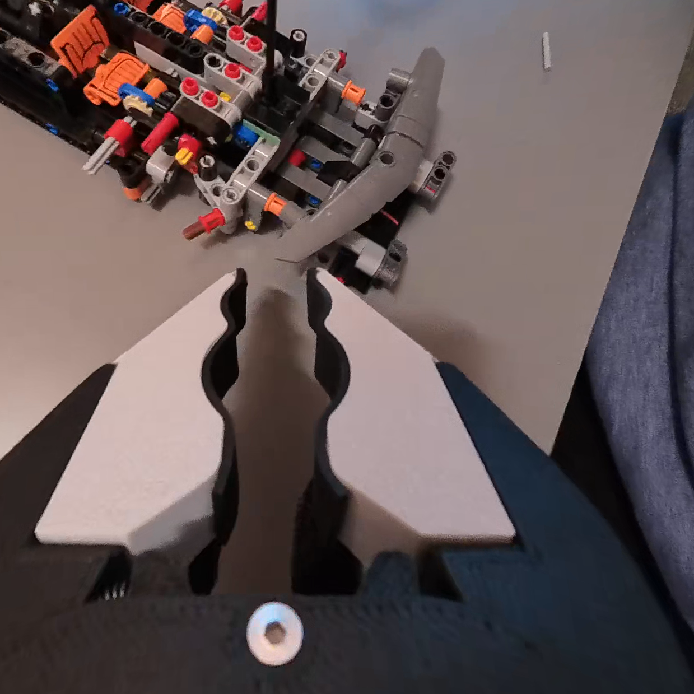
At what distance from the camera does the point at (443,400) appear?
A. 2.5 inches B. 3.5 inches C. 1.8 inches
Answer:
B
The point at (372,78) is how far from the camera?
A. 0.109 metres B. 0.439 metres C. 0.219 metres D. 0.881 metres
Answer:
C
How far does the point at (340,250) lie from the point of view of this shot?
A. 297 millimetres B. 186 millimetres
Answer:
B
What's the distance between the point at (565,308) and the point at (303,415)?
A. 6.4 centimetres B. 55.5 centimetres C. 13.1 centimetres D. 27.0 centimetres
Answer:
C
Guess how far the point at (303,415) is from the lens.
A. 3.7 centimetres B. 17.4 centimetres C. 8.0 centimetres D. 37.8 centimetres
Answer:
B
